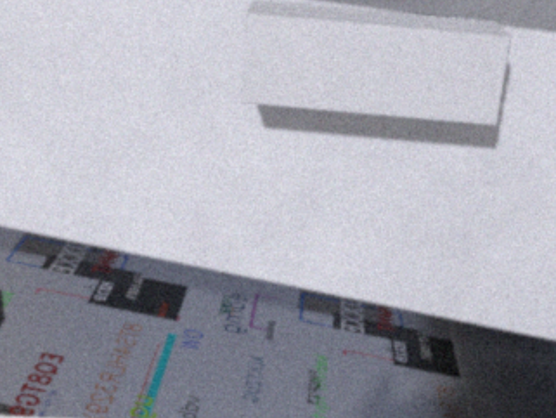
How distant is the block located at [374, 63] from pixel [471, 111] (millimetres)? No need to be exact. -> Roughly 43 millimetres.
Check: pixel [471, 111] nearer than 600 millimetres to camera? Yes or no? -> Yes.
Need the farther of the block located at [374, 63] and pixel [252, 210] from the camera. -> Pixel [252, 210].
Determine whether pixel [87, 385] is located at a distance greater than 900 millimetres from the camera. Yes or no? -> No.
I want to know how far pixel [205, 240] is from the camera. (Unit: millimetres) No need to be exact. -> Roughly 415 millimetres.
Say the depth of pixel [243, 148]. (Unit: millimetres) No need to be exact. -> Roughly 397 millimetres.
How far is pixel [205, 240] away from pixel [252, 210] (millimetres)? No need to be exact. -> Roughly 27 millimetres.
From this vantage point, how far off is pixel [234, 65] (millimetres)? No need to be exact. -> Roughly 384 millimetres.
